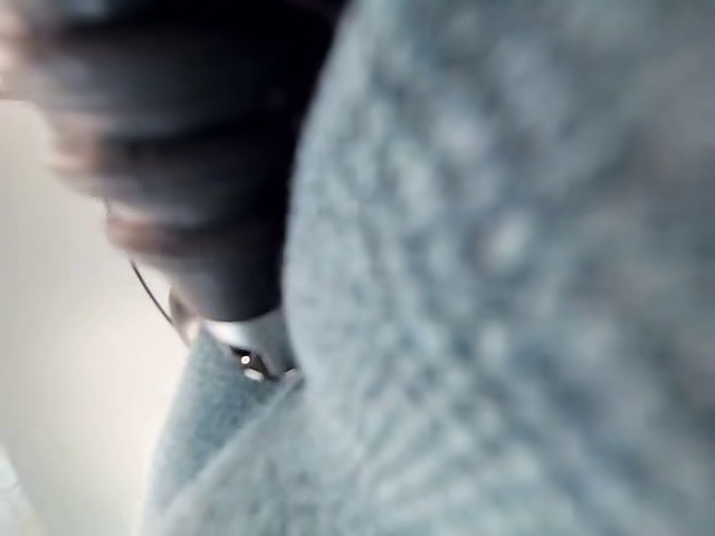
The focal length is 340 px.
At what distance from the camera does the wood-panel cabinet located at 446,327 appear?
This image doesn't seem to have a wood-panel cabinet in it.

